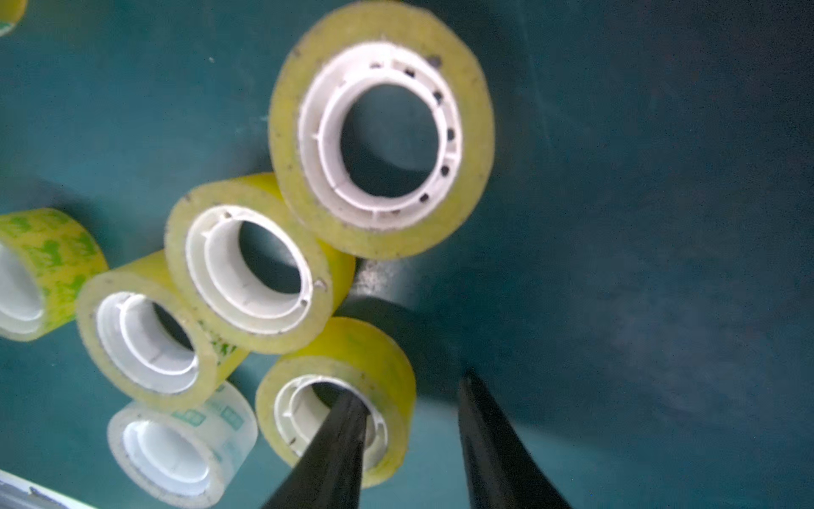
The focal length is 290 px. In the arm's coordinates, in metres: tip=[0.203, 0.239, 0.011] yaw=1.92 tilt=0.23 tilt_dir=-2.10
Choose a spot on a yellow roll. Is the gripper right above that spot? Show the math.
Yellow roll: pixel (366, 348)
Going straight down, the gripper lands at: (406, 409)
Gap right in the image ≈ -0.011 m
Gap up in the image ≈ 0.024 m
Image right, in the arm's axes = (cos(yaw), sin(yaw)) = (cos(1.92), sin(1.92)) = (-0.342, 0.940)
Image up, in the arm's axes = (-sin(yaw), cos(yaw)) = (-0.940, -0.342)
Move = gap right · image right + gap up · image up = -0.011 · (-0.342, 0.940) + 0.024 · (-0.940, -0.342) = (-0.019, -0.019) m
New position = tip + move = (0.203, 0.239) + (-0.019, -0.019) = (0.184, 0.220) m
Distance to move = √((-0.019)² + (-0.019)²) = 0.027 m
Lined up (within 0.02 m)? 0.027 ≥ 0.02, so no
